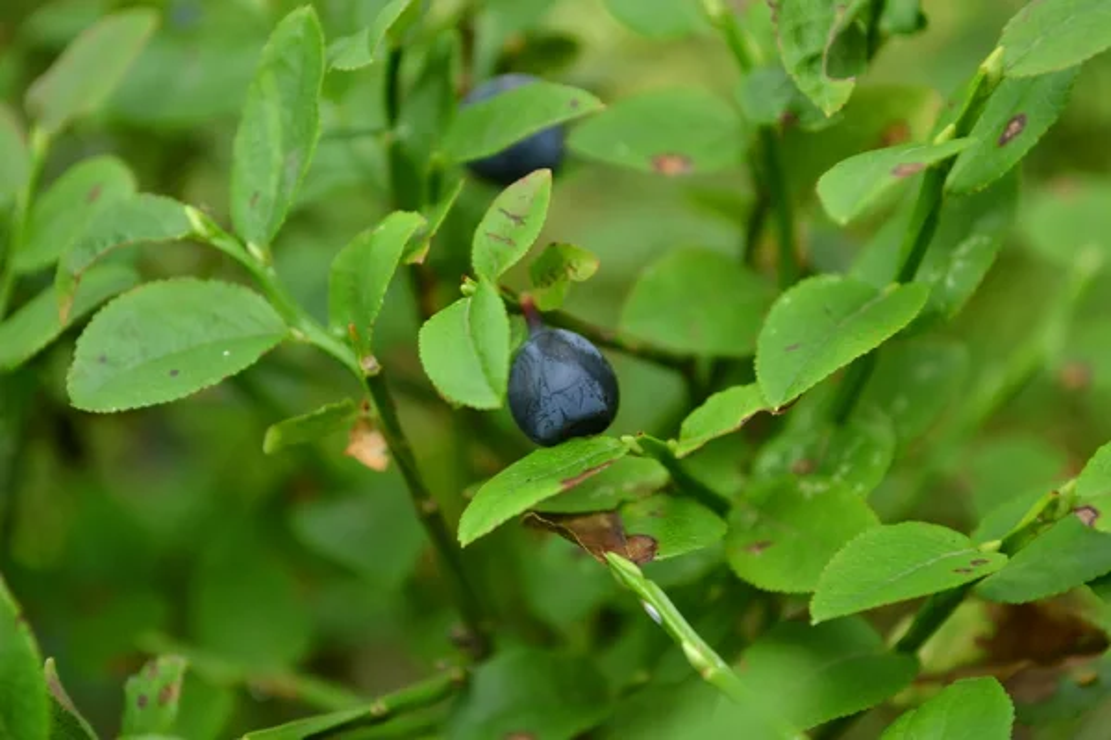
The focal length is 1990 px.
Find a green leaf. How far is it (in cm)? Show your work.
Location: (169, 343)
Endpoints: (69, 376), (273, 309)
Apparent size = sqrt((273 - 69)^2 + (376 - 309)^2) = 215 px
Physical size: about 1.6 cm
Depth = focal length * physical size / apparent size = 1990 * 1.6 / 215 = 14.8 cm
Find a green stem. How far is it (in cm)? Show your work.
Location: (384, 417)
Endpoints: (206, 221), (487, 646)
Apparent size = sqrt((487 - 206)^2 + (646 - 221)^2) = 509 px
Physical size: about 3.8 cm
Depth = focal length * physical size / apparent size = 1990 * 3.8 / 509 = 14.9 cm
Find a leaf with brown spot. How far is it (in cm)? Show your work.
Location: (665, 134)
Endpoints: (569, 135), (745, 132)
Apparent size = sqrt((745 - 569)^2 + (135 - 132)^2) = 176 px
Physical size: about 1.5 cm
Depth = focal length * physical size / apparent size = 1990 * 1.5 / 176 = 17.0 cm
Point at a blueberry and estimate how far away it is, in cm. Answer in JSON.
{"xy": [561, 387], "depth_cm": 13.8}
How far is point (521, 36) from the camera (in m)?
0.201
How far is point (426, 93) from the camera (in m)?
0.169
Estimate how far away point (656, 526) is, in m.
0.142
